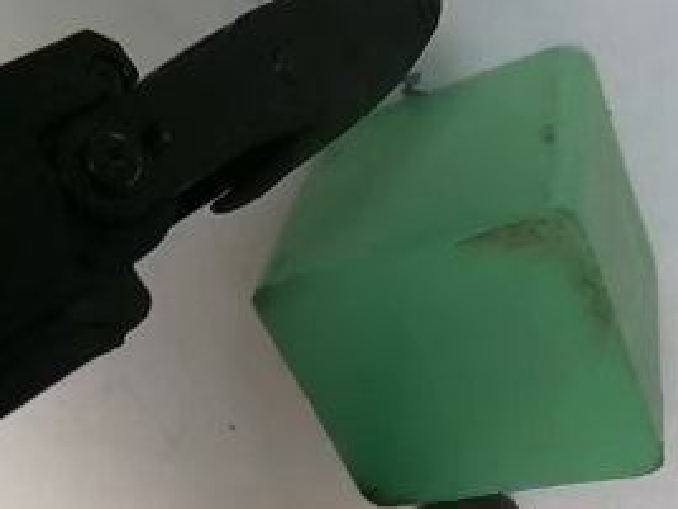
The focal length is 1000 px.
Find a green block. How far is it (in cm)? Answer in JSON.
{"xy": [459, 292], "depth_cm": 13.6}
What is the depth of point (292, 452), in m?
0.245
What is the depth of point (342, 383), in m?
0.154
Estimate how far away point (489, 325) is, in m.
0.138
